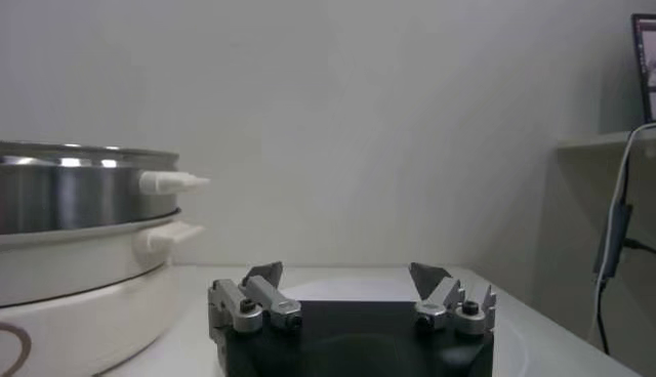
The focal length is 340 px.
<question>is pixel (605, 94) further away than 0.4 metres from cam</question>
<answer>yes</answer>
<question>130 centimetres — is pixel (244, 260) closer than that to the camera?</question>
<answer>yes</answer>
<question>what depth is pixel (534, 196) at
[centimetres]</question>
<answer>The distance from the camera to pixel (534, 196) is 76.5 centimetres.</answer>
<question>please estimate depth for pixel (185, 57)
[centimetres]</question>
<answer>Looking through the camera, pixel (185, 57) is about 68.2 centimetres away.</answer>
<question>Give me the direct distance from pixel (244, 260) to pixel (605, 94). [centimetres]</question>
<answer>The distance from pixel (244, 260) to pixel (605, 94) is 89.2 centimetres.</answer>
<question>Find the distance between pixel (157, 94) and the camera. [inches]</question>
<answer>The estimated depth of pixel (157, 94) from the camera is 26.8 inches.</answer>
